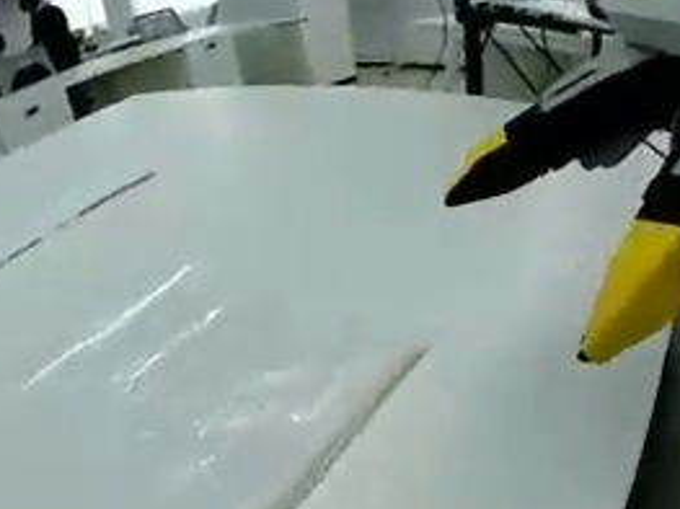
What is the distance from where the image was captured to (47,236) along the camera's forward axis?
54.6cm

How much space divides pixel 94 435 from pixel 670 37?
341mm

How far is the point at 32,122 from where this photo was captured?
7.536 ft

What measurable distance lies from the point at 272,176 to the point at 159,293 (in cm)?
22.4

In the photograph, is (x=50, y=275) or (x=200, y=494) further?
(x=50, y=275)

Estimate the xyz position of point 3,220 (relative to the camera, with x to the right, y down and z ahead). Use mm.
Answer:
(-438, -69, 631)

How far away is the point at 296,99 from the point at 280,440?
2.500 feet

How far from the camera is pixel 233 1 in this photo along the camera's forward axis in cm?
458.7

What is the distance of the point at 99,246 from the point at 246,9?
4.66 m

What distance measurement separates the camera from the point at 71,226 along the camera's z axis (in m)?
0.56

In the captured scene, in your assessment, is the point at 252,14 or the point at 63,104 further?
the point at 252,14

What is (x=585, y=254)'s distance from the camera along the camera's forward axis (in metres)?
0.39

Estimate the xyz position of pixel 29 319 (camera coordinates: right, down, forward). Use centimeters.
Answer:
(-25.1, 4.0, 39.3)

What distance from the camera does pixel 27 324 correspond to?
0.39m

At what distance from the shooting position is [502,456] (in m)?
0.24

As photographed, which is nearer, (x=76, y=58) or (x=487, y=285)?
(x=487, y=285)

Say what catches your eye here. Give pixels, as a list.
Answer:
- clear resealable bag (239,406)

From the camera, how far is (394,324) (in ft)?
1.09
